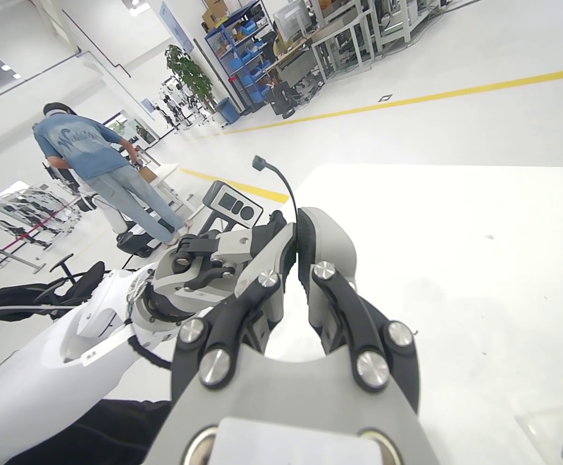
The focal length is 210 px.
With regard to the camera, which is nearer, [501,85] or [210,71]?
[501,85]

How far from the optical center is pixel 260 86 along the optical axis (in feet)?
14.754

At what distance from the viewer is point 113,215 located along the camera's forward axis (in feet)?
8.573

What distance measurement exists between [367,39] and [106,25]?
19.659ft

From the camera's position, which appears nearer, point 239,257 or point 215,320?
point 215,320

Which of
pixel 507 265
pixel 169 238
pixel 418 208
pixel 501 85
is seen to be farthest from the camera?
pixel 169 238

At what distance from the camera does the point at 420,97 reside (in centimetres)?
186.2

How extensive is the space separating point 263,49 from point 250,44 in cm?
37.1

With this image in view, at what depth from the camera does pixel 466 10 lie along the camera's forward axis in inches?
98.75

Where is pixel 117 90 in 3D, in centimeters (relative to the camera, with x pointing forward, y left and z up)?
(545.0, 420.5, 366.7)

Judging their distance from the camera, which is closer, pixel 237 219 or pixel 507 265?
pixel 237 219

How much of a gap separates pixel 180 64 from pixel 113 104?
246.5 cm

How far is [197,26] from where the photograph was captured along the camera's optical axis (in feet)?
13.213

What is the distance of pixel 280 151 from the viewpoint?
2768 mm

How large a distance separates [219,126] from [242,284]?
20.839 ft

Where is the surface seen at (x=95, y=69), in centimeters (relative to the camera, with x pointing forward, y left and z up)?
(517.2, 451.9, 401.8)

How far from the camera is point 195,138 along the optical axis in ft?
18.828

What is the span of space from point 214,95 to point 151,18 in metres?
2.368

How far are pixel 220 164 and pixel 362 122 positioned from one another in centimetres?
256.8

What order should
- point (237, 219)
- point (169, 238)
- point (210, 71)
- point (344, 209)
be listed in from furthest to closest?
point (210, 71)
point (169, 238)
point (344, 209)
point (237, 219)

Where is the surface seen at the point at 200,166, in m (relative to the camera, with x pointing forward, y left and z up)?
(4.258, 1.632, 1.363)

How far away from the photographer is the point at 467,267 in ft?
1.045

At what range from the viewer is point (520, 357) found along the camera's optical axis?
238mm
